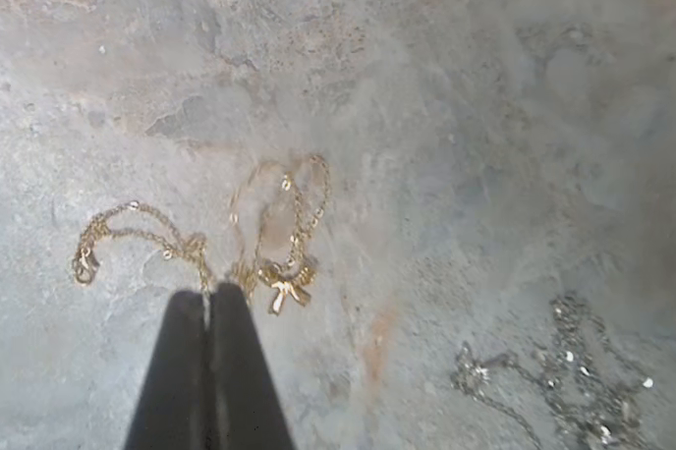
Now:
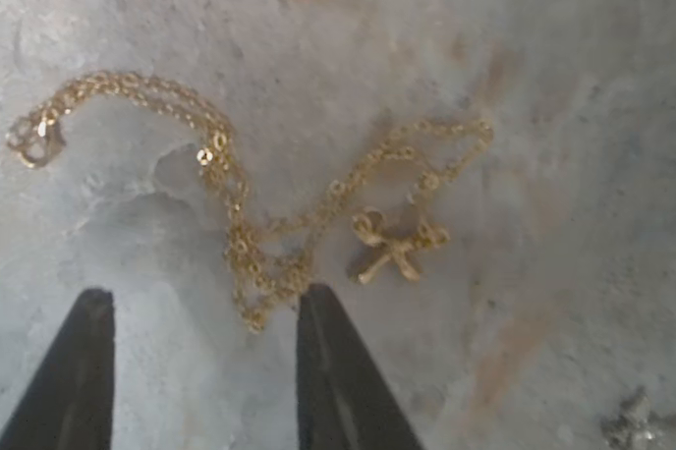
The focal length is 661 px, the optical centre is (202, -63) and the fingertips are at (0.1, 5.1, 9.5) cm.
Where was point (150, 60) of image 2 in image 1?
[128, 204]
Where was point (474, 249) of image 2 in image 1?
[336, 276]
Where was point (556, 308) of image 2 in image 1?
[396, 302]
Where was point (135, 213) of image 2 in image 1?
[137, 302]
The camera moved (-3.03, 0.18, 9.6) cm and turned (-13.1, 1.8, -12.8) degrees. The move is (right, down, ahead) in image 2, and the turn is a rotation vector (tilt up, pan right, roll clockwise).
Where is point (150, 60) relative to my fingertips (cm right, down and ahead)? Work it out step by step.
In image 1: (128, 204)
Lens distortion: small, but non-square pixels can throw off triangulation
Depth by eye: about 11.0 cm
Right of the camera: about -0.8 cm
Down from the camera: about 1.9 cm
From the fingertips = (right, down, depth) - fingertips = (-0.8, 1.9, 11.0) - (0.1, 5.1, 9.5) = (-0.9, -3.2, 1.5) cm
Would closing now pinch that exact spot? no
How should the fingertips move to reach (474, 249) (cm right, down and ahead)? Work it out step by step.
In image 1: (336, 276)
Lens distortion: small
With the camera's turn undone = (336, 276) rotated by (13.1, -1.8, 12.8) degrees = (249, 119)
Parallax in x = 249 - 474 = -225 px
Pixels from centre = 249 - 202 = 47 px
Depth = (focal length * move right - pixels from centre * move ahead) / parallax = (661 * (-3.03) - 47 * 9.6) / (-225) = (-2002.83 - 451.2) / (-225) = -2454.03 / (-225) = 10.9 cm
Right of the camera: about 4.5 cm
Down from the camera: about 4.8 cm
From the fingertips = (right, down, depth) - fingertips = (4.5, 4.8, 10.9) - (0.1, 5.1, 9.5) = (4.4, -0.3, 1.4) cm
Would closing now pinch that exact spot? maybe
